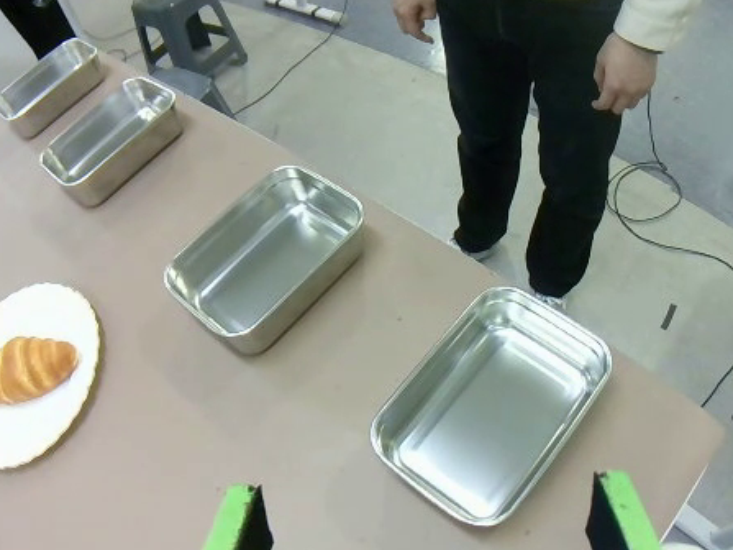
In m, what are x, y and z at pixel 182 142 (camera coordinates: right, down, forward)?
(-0.241, -0.177, 0.744)

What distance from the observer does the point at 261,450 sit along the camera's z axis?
0.496 meters

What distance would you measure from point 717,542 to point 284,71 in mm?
2205

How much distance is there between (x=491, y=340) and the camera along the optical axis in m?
0.518

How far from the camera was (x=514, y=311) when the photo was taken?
500 millimetres

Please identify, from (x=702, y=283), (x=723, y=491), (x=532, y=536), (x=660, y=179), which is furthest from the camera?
(x=660, y=179)

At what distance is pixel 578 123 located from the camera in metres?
0.985

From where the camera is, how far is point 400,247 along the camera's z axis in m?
0.597

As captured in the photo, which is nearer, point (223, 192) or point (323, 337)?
point (323, 337)

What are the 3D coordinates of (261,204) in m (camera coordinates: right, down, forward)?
(-0.110, -0.075, 0.614)

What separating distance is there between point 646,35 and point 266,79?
1891 millimetres

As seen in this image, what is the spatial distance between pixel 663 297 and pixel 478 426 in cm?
124.6

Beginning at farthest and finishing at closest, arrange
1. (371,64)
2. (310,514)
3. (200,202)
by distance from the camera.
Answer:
(371,64) → (200,202) → (310,514)

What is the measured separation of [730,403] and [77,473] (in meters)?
1.453

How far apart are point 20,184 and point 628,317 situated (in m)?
1.426

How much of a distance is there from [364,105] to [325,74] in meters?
0.278

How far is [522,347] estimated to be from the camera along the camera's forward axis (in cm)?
51.2

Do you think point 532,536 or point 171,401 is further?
point 171,401

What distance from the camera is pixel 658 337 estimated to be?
4.697 ft

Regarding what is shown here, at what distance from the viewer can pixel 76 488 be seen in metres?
0.498

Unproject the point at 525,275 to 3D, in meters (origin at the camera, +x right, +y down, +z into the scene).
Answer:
(0.432, -0.004, 1.575)

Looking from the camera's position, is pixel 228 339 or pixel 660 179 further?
pixel 660 179

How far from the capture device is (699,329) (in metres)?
1.426
